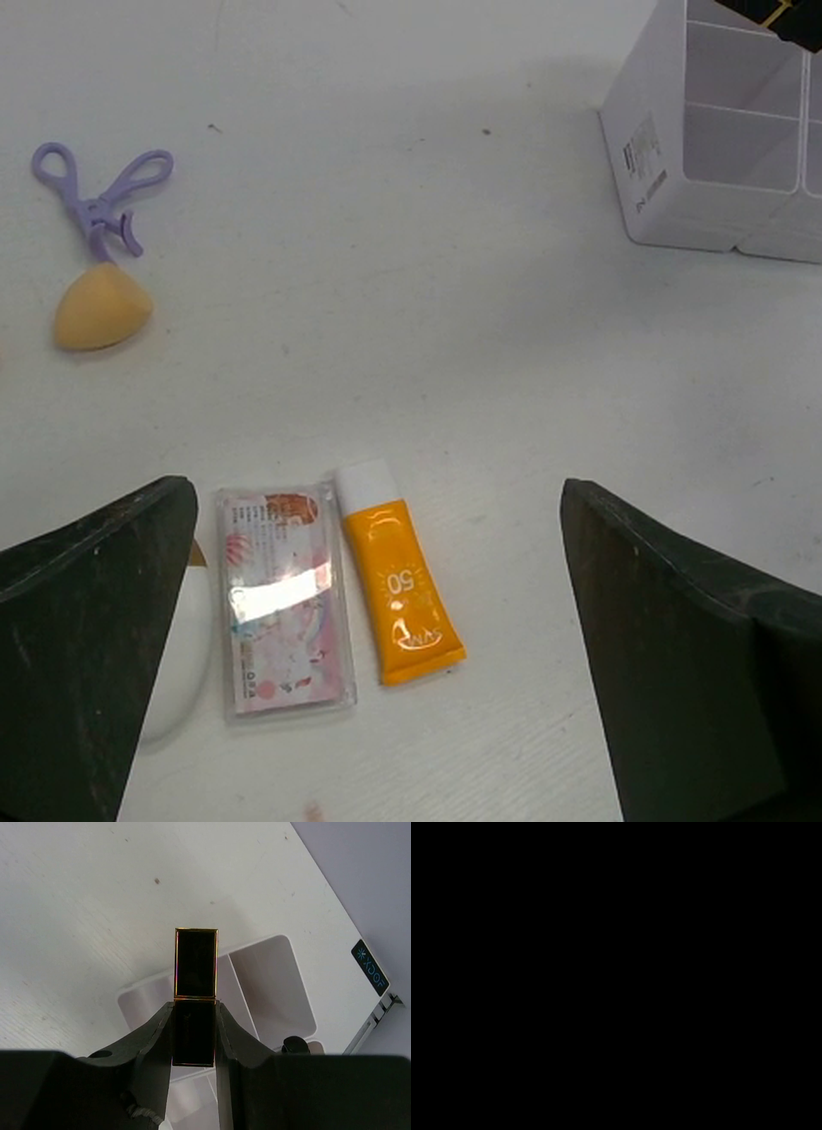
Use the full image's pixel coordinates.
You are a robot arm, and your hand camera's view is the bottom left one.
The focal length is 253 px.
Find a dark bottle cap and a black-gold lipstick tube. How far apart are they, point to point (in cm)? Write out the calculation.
Dark bottle cap: pixel (295, 1044), depth ≈ 19.3 cm
Black-gold lipstick tube: pixel (196, 973), depth ≈ 13.7 cm
Difference in the image plane ≈ 9.2 cm
Depth difference = 19.3 - 13.7 = 5.6 cm
Distance = √(difference in the image plane² + depth difference²) = √(9.2² + 5.6²) = 10.8 cm
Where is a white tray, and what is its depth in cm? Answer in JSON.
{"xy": [270, 982], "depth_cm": 25.6}
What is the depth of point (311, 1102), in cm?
3.0
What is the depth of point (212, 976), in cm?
13.7
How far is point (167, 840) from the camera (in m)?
0.302
